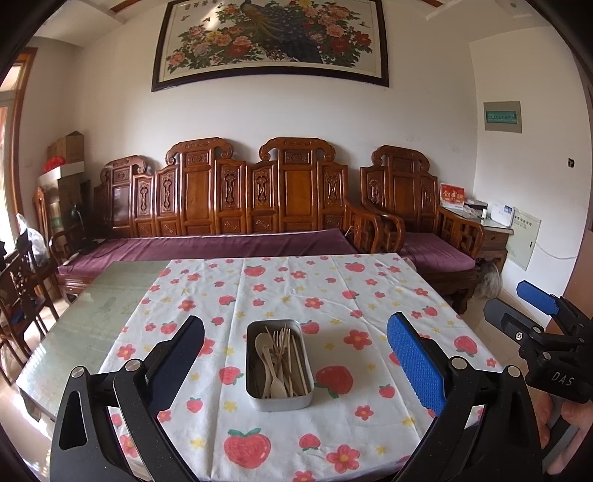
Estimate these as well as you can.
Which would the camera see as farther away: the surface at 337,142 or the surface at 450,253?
surface at 337,142
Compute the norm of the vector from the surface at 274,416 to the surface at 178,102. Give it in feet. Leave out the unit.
6.1
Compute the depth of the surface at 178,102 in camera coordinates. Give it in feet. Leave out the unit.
4.0
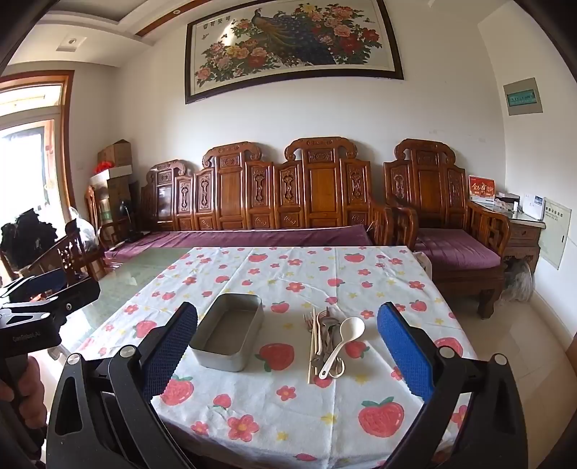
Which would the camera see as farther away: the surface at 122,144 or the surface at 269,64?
surface at 122,144
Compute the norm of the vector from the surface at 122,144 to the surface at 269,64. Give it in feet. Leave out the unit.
5.4
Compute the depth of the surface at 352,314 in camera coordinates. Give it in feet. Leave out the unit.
1.7
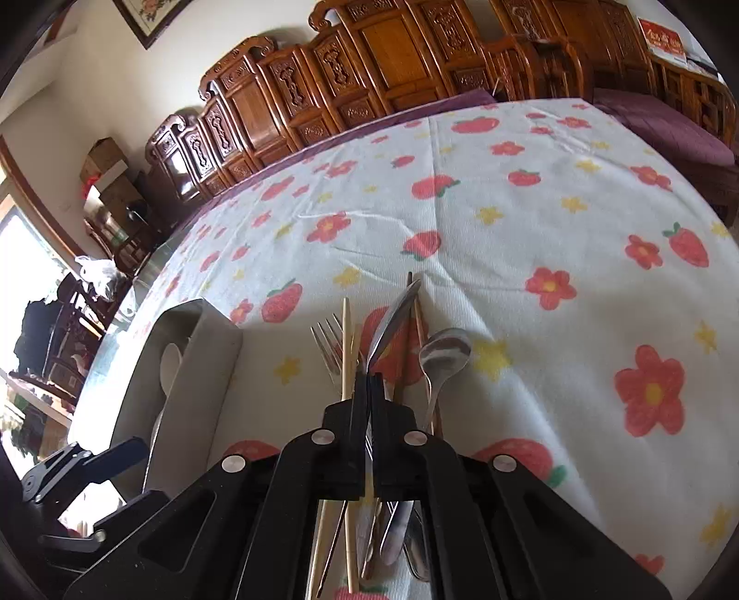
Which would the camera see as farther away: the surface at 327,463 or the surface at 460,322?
surface at 460,322
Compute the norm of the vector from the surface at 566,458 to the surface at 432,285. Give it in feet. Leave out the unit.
0.5
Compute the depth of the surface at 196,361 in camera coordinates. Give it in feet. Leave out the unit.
0.7
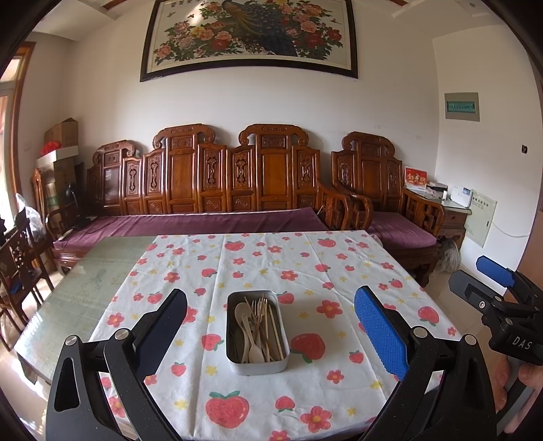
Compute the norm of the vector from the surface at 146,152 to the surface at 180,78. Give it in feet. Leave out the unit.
2.2
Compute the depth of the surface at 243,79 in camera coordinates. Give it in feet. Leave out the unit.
4.1
